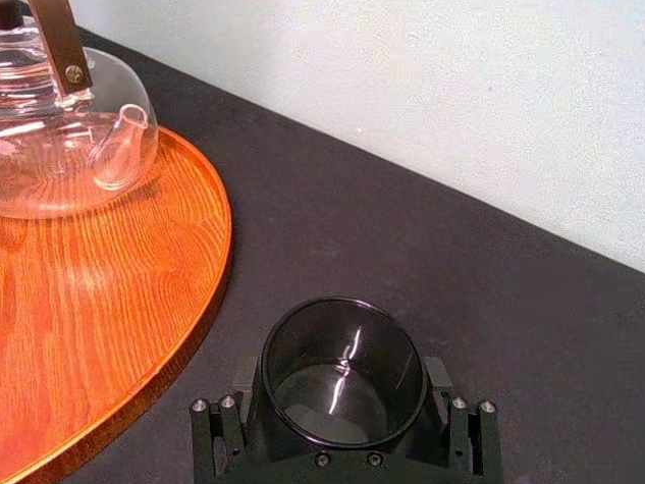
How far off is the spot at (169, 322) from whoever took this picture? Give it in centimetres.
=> 22.8 centimetres from the camera.
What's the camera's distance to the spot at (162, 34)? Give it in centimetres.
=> Around 45.9 centimetres.
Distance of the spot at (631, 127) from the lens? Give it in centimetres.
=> It's 25.9 centimetres away.
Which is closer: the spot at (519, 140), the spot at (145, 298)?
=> I'd say the spot at (145, 298).
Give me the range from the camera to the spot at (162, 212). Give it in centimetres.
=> Maybe 29.3 centimetres.
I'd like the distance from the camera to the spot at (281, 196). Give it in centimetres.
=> Roughly 32.2 centimetres from the viewpoint.
